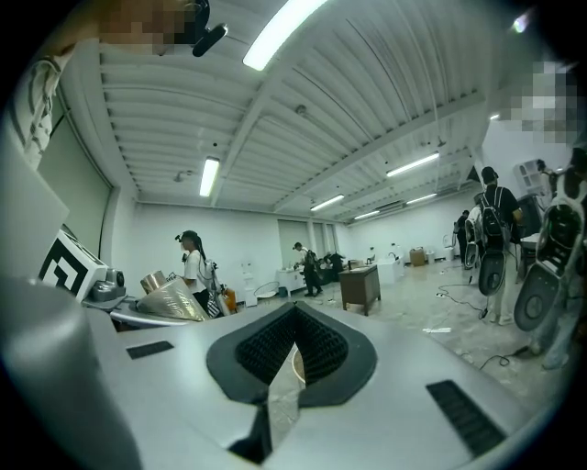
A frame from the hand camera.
Q1. Identify whichever of pixel (418, 180) and pixel (309, 238) lies farther from the camera.
A1. pixel (309, 238)

Q2. Identify whichever of pixel (233, 298) and pixel (385, 229) lies farther from the camera.
A2. pixel (385, 229)

Q3. Identify whichever of pixel (278, 187) and pixel (266, 111) lies farther from the camera.
A3. pixel (278, 187)

